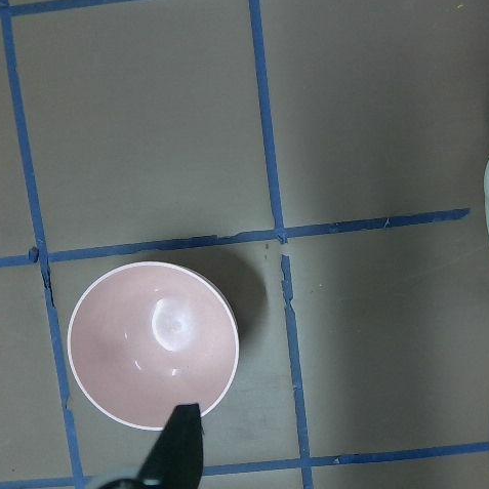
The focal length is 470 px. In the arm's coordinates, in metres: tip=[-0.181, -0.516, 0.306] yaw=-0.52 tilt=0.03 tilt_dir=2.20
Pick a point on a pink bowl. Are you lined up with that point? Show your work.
Pink bowl: pixel (154, 344)
Spot straight below the gripper: (328, 274)
Error right in the picture ≈ -0.173 m
Error up in the picture ≈ -0.069 m
Picture right, in the arm's axes = (cos(yaw), sin(yaw)) = (cos(-0.52), sin(-0.52)) = (0.868, -0.497)
Picture up, in the arm's axes = (-sin(yaw), cos(yaw)) = (0.497, 0.868)
Move = error right × picture right + error up × picture up = -0.173 × (0.868, -0.497) + (-0.069) × (0.497, 0.868) = (-0.184, 0.026) m
Goal = tip + move = (-0.181, -0.516) + (-0.184, 0.026) = (-0.365, -0.490) m
Length of the move = √((-0.184)² + 0.026²) = 0.186 m
Lined up (within 0.02 m)? 0.186 ≥ 0.02, so no
